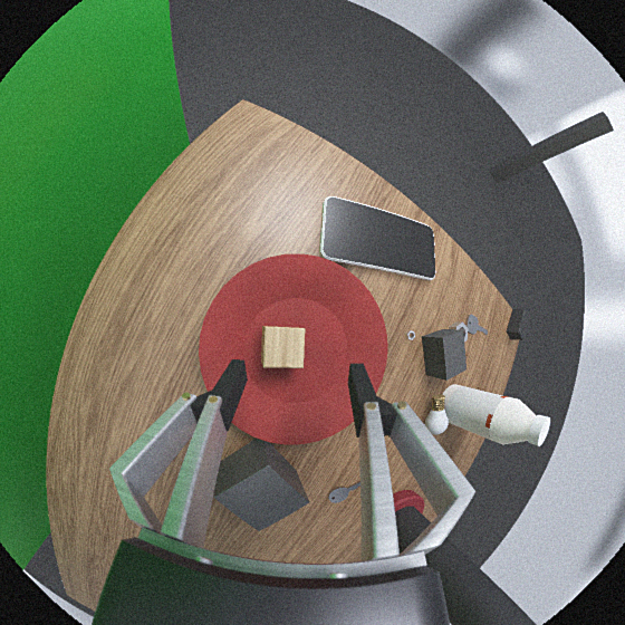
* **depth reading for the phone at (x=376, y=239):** 24.1 cm
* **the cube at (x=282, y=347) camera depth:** 18.3 cm
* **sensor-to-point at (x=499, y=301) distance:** 31.4 cm
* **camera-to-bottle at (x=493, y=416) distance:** 18.5 cm
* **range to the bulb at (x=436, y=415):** 24.1 cm
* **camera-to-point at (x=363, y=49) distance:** 119.4 cm
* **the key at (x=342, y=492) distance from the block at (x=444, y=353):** 19.7 cm
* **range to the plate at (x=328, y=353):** 22.6 cm
